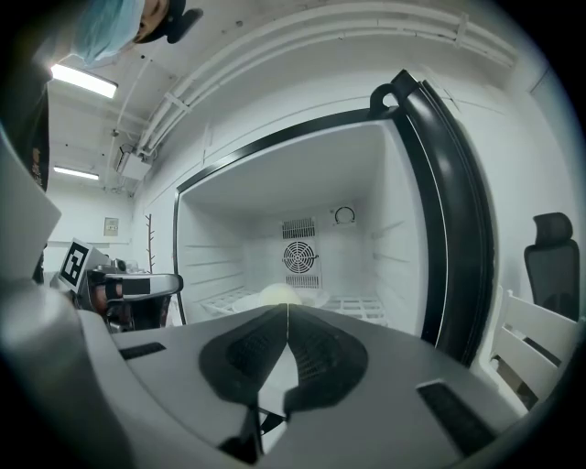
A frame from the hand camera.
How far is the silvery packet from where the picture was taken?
not found

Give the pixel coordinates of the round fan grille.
299,257

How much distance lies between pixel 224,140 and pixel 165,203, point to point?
140.2 centimetres

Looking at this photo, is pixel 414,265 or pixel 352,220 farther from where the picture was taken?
pixel 352,220

